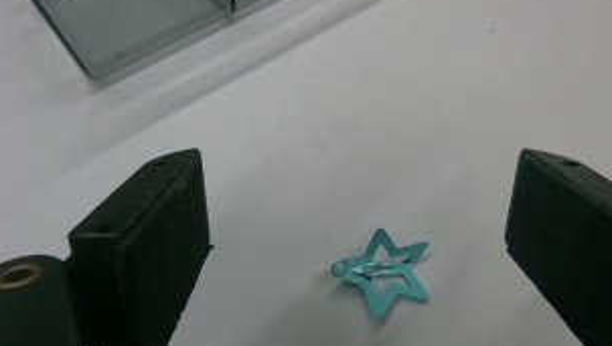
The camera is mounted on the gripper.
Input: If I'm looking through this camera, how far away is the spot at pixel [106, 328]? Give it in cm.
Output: 6.9 cm
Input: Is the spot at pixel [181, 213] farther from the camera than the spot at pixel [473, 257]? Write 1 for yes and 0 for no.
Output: 0
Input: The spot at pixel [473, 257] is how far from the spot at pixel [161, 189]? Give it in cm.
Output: 9.9 cm
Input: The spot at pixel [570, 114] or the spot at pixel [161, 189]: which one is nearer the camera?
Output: the spot at pixel [161, 189]
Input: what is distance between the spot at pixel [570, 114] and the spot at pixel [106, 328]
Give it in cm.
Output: 16.8 cm
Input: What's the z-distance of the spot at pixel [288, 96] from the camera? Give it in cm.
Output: 17.4 cm
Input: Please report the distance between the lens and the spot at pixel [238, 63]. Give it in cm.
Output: 18.3 cm
